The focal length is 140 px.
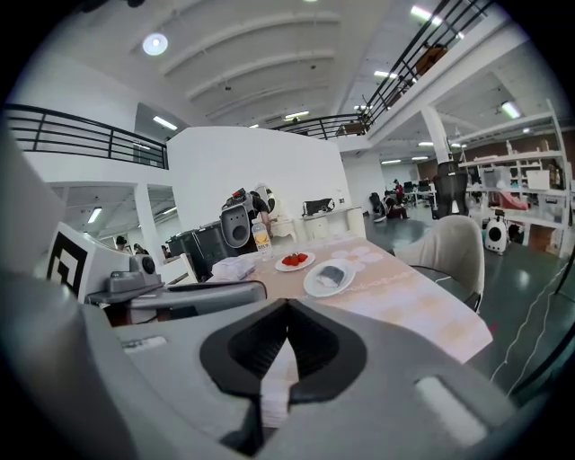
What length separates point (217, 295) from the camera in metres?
0.078

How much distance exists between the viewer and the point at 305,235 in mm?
2417

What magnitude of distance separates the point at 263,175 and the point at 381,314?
104.84 inches

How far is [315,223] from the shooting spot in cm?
210.4

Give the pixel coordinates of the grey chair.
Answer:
(458, 252)

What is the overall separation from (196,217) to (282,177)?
2040 millimetres

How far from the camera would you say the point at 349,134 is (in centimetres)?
371.6

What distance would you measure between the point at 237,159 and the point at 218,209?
1087 millimetres

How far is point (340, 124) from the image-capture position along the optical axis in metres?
3.743

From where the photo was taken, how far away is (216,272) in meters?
0.485

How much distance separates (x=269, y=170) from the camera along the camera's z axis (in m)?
2.456

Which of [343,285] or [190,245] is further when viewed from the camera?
[190,245]

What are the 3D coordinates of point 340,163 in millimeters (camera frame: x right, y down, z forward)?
(977, -1273, 2366)

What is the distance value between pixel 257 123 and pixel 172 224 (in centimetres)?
519.6

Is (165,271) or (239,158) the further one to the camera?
(239,158)

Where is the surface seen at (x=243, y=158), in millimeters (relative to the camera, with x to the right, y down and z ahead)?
(-895, -1422, 2438)

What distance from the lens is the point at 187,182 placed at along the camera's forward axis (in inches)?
99.32

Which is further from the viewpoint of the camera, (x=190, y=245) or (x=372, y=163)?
(x=372, y=163)
